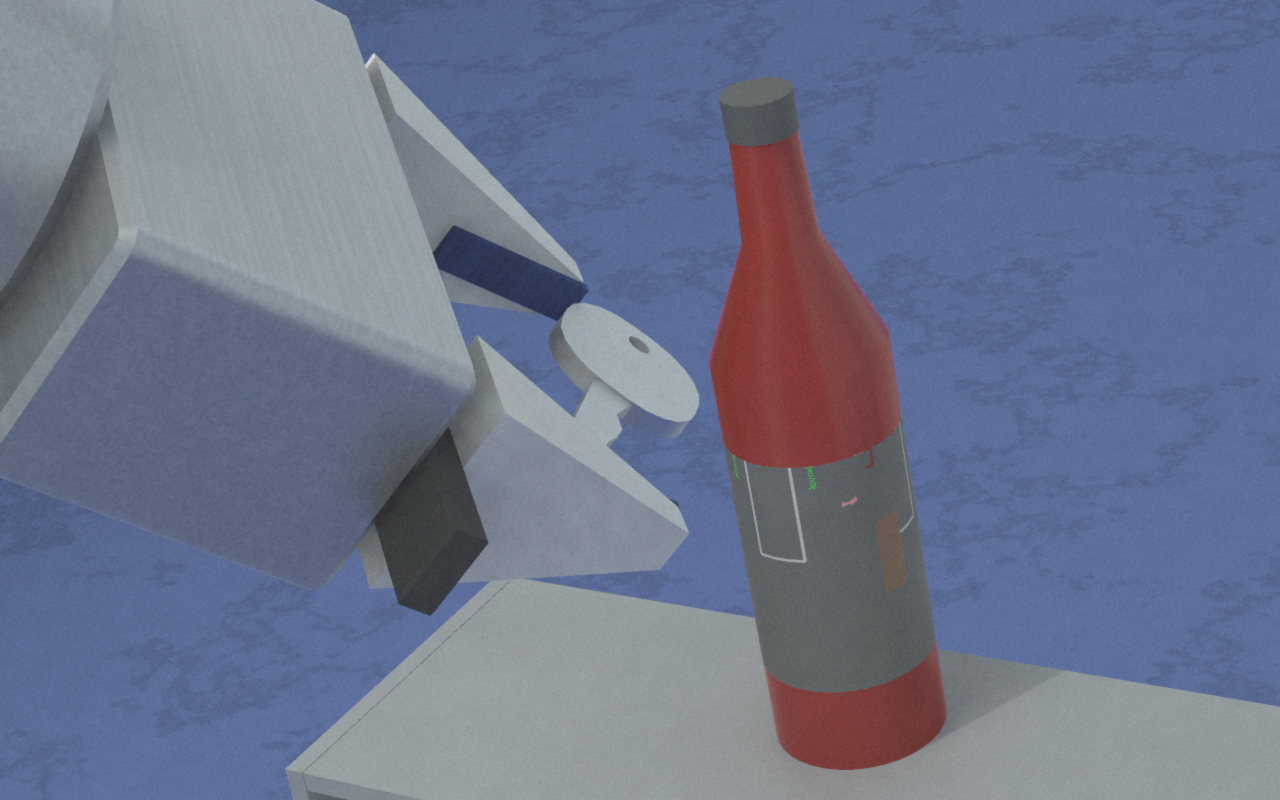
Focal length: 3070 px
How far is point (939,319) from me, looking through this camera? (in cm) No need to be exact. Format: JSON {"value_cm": 299}
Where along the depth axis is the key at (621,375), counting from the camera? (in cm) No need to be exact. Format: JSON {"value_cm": 48}
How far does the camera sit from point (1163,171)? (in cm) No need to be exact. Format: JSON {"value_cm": 321}
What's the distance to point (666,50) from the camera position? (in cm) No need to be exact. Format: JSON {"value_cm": 379}
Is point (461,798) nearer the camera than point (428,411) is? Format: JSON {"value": false}
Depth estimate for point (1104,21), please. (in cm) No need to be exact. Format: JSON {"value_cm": 362}
